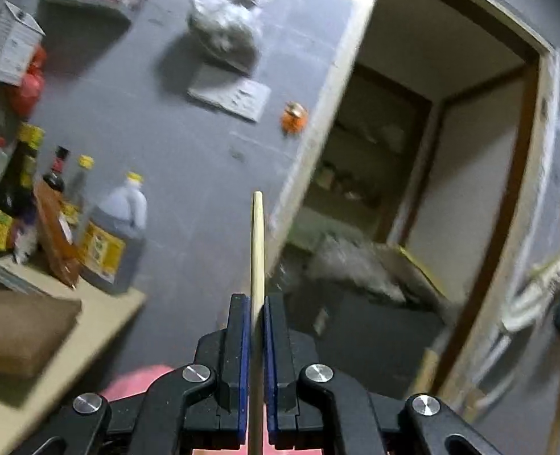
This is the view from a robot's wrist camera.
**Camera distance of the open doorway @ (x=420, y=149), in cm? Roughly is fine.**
204cm

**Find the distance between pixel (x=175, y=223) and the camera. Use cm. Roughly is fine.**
76cm

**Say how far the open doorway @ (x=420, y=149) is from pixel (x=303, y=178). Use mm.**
1541mm

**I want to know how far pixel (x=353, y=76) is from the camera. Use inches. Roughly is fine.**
82in

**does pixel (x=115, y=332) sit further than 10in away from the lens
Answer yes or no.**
yes

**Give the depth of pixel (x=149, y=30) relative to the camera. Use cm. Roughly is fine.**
70cm

